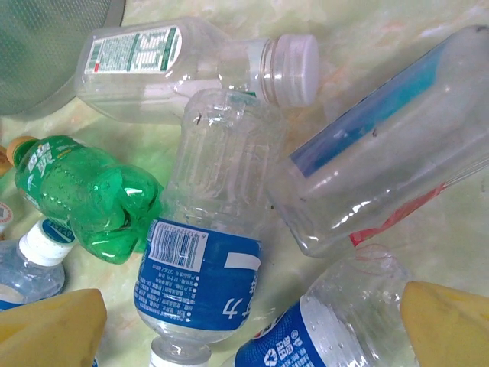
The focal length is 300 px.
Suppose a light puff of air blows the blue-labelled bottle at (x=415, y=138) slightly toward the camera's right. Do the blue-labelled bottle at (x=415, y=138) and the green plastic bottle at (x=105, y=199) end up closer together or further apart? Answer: further apart
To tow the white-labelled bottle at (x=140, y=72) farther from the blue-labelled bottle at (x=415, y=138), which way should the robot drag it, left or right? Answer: left
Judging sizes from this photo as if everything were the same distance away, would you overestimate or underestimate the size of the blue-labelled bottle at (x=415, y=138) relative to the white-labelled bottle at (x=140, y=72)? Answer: overestimate
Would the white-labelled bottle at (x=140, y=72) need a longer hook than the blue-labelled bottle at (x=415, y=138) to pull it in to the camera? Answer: yes
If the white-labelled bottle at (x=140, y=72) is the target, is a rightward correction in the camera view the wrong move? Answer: yes
